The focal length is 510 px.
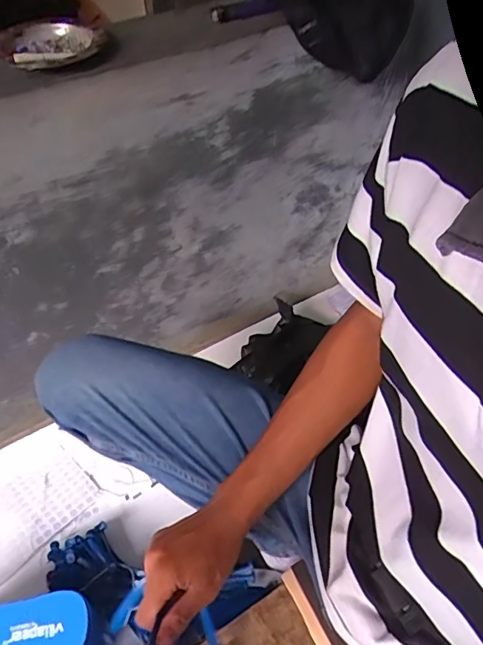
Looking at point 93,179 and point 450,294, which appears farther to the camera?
point 93,179

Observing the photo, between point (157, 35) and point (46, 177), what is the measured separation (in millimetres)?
199

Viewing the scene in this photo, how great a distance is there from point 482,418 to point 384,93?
2.125ft

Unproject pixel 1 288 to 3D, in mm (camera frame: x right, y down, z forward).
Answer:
(-295, -42, 637)

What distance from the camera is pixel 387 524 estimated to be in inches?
14.34

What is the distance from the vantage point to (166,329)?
85.1cm

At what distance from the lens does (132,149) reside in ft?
1.98

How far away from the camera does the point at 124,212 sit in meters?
0.66

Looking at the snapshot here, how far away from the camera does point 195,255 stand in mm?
781

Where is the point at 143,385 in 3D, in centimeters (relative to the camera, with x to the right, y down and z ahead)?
(-10.3, 6.7, 54.1)

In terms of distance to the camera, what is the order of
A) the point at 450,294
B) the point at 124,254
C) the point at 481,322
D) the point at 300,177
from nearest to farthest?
the point at 481,322 → the point at 450,294 → the point at 124,254 → the point at 300,177

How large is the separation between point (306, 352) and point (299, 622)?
378 mm

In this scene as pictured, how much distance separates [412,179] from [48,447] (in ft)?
2.44

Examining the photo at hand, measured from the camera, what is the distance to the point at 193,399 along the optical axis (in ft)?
1.74

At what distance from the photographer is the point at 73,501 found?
2.517ft

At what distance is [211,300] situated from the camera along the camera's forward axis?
34.16 inches

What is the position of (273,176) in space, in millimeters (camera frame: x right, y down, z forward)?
(47, -216, 755)

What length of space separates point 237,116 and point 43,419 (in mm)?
557

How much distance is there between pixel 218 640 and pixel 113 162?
0.56 m

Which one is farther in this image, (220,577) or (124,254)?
(124,254)

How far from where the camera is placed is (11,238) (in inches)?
23.66

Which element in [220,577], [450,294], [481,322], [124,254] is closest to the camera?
[481,322]

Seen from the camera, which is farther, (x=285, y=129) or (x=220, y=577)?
(x=285, y=129)
